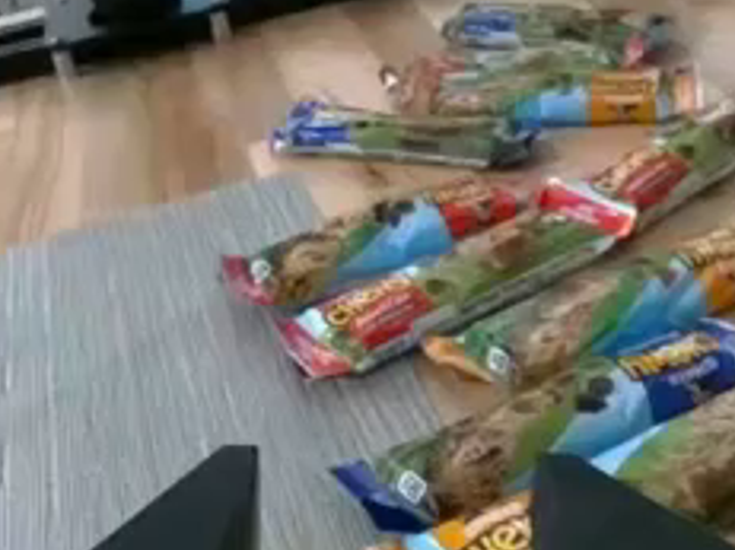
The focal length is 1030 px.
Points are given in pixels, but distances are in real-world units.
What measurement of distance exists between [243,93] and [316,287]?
0.249 m

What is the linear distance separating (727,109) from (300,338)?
0.203 meters

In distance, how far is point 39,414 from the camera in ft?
1.166

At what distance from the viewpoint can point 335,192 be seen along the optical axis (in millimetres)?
466

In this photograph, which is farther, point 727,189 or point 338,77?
point 338,77

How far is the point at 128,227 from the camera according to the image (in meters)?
0.468

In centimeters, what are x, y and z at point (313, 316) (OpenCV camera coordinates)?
(-1.9, 1.5, 35.5)

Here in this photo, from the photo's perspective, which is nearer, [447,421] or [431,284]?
[447,421]

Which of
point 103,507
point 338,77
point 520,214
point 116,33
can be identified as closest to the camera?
point 103,507

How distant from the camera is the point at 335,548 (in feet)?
0.925

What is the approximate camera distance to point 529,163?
0.462 meters

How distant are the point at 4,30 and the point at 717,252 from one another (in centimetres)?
56.1

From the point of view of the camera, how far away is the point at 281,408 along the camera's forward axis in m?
0.337

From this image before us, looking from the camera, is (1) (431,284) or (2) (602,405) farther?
(1) (431,284)

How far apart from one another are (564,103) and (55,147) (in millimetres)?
278

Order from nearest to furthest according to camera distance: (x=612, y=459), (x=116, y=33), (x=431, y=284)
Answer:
(x=612, y=459)
(x=431, y=284)
(x=116, y=33)

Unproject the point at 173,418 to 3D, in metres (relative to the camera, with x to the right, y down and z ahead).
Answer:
(-0.065, 0.048, 0.342)

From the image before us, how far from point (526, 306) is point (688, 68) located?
0.230m

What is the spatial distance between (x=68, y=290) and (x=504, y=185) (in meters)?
0.190

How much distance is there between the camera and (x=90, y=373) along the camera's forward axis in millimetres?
372

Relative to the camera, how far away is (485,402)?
322 mm

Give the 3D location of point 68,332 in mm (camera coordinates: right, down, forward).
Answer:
(-118, 23, 399)

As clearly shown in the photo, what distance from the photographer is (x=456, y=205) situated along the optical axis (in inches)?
15.77
